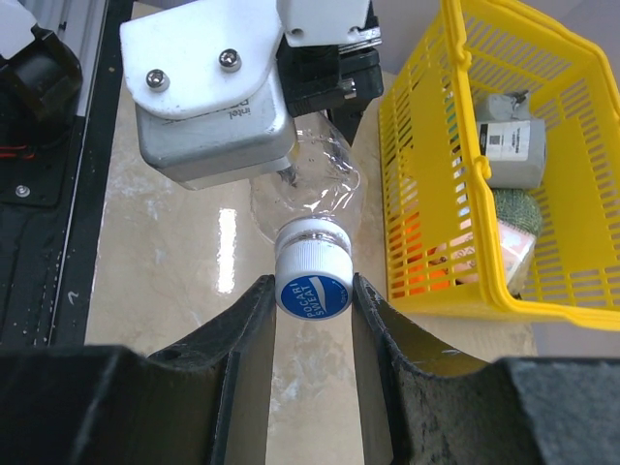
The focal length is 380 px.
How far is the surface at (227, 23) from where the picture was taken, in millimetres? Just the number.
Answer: 101
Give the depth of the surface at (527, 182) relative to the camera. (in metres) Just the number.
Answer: 0.575
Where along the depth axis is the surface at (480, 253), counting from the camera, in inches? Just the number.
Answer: 14.9
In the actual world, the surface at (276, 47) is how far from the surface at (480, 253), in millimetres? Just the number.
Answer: 336
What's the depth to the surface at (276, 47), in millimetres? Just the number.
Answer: 97
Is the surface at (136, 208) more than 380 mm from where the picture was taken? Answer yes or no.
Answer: Yes.
